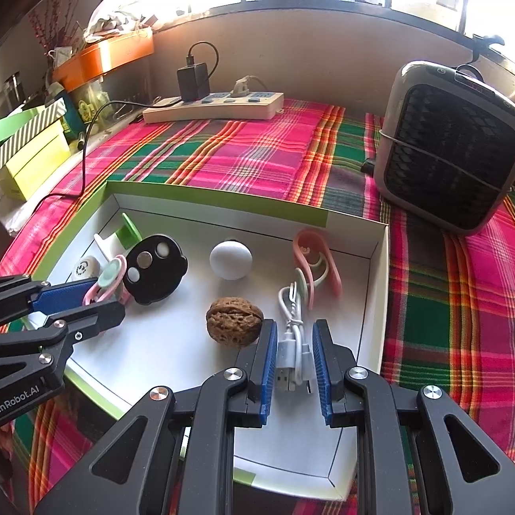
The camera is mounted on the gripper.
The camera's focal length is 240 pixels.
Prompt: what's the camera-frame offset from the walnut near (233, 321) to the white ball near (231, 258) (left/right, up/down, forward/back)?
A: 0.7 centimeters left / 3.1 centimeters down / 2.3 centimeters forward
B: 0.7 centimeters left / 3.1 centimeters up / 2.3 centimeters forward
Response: B: 0.7 centimeters left / 3.1 centimeters up / 2.3 centimeters forward

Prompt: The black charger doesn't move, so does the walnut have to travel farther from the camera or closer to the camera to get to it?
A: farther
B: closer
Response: A: farther

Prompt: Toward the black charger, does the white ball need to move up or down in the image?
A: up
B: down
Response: A: up

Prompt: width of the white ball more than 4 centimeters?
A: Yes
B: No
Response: B: No

